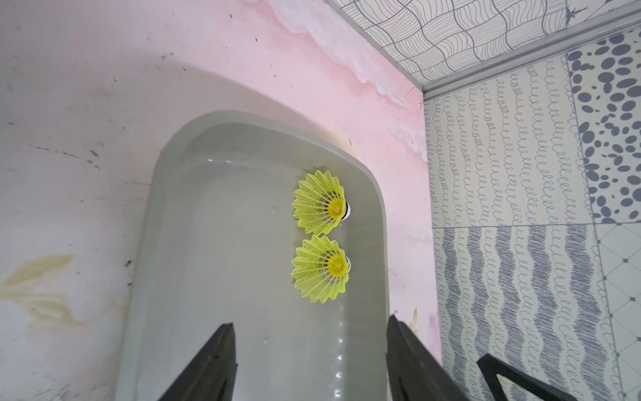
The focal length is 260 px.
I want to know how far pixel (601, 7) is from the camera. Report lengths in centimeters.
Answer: 46.1 cm
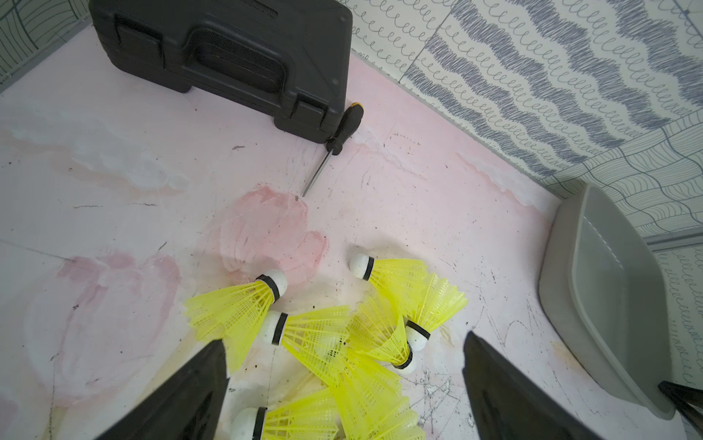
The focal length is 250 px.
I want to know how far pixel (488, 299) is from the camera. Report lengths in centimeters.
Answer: 36.0 cm
